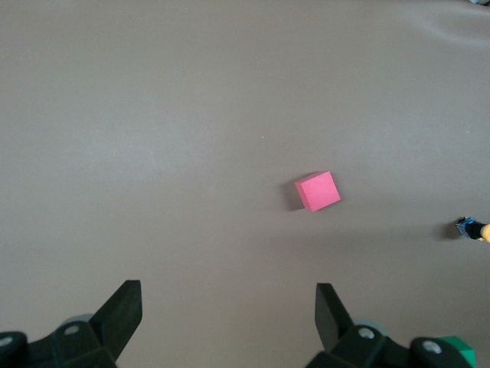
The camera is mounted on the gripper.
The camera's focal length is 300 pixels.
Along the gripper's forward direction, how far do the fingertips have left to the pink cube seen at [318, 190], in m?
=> 0.398
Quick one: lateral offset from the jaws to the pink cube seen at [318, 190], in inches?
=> 5.6 to the right
